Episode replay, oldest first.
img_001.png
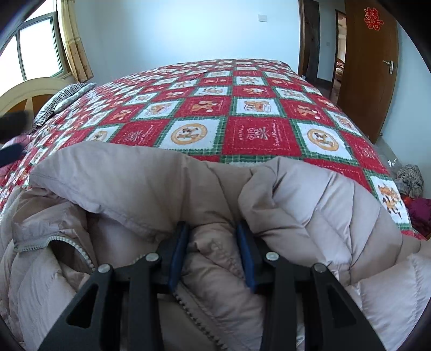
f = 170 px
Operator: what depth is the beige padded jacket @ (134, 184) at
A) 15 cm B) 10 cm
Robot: B)
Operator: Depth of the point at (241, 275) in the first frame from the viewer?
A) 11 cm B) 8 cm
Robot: B)
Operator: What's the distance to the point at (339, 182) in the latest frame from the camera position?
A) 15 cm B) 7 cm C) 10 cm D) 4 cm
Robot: C)
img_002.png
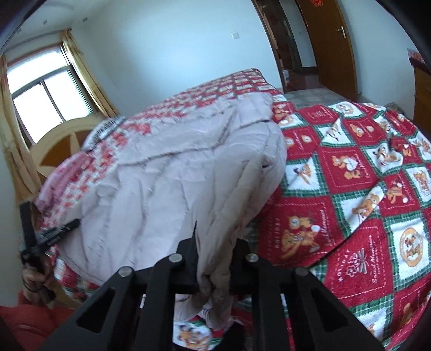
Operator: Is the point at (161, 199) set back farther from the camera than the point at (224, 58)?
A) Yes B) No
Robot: B)
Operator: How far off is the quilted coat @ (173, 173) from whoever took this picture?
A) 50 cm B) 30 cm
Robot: B)
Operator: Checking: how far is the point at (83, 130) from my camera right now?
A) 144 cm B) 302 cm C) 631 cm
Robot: A)
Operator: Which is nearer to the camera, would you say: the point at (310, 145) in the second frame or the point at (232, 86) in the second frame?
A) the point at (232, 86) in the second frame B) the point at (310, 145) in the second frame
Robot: B)
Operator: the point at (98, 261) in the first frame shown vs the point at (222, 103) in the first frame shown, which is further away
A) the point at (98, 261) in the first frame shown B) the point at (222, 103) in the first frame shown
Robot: B)
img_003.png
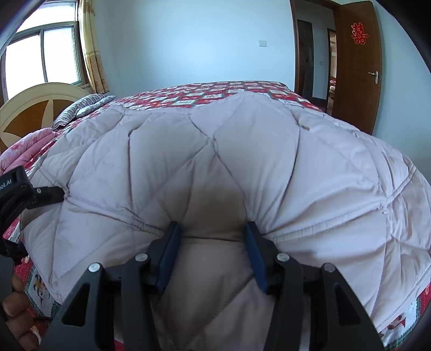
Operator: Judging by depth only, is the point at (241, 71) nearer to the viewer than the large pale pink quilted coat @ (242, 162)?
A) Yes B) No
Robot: B)
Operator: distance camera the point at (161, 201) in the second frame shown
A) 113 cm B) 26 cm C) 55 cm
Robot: B)
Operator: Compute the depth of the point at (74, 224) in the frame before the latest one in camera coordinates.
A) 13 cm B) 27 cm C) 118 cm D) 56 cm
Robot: B)
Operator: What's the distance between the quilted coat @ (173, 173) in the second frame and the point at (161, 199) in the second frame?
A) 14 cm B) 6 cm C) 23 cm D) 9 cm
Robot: B)
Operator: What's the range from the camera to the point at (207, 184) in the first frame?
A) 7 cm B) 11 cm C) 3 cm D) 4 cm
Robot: B)
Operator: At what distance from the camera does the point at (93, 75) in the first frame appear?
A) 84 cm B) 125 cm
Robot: B)
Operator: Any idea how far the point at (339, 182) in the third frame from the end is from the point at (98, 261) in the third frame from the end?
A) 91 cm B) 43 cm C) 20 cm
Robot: C)
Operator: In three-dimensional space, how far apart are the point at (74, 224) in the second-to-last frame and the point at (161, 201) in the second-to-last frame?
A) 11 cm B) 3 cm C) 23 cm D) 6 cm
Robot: C)
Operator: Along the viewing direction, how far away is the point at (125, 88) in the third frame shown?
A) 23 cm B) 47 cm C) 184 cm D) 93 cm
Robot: C)
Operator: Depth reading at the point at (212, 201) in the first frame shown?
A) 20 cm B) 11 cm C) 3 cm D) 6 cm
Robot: B)
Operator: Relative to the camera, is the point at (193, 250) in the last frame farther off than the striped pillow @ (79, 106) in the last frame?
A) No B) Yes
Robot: A)
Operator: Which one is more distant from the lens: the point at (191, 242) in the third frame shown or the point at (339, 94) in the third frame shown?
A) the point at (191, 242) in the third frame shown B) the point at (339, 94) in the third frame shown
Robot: B)
